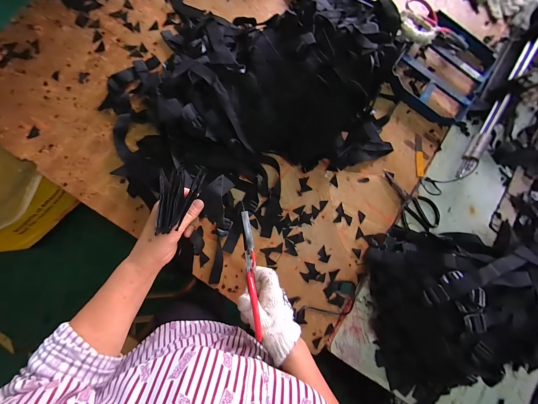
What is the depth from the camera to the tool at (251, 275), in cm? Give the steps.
Opposite edges: (245, 210), (257, 340)
Actual size across the line of sight ~ 20.5 cm
Size in the image = sqrt((257 - 245)**2 + (340 - 210)**2) = 131 px
Focal length ~ 230 px
Depth = focal length * actual size / size in the image = 230 * 20.5 / 131 = 36.0 cm
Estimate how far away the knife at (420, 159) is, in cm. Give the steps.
Opposite edges: (418, 135), (420, 178)
Actual size across the line of sight ~ 10.8 cm
Size in the image = sqrt((420 - 418)**2 + (178 - 135)**2) = 43 px
Depth = focal length * actual size / size in the image = 230 * 10.8 / 43 = 57.8 cm
